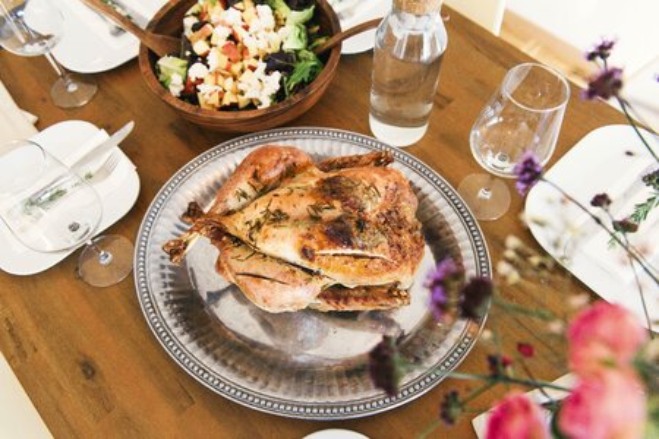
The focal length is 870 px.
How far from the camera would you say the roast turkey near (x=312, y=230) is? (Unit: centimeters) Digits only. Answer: 93.0
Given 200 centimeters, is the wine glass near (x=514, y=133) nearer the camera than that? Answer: Yes.
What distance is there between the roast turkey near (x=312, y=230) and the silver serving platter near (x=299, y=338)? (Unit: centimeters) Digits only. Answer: 13.2
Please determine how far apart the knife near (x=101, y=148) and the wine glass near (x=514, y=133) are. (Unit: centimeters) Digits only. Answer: 49.9
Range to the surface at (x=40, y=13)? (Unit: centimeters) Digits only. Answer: 113.3
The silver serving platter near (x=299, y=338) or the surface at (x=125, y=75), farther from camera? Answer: surface at (x=125, y=75)
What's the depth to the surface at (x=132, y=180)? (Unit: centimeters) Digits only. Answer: 109.2
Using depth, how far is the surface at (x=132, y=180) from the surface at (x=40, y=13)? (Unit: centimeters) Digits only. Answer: 25.7
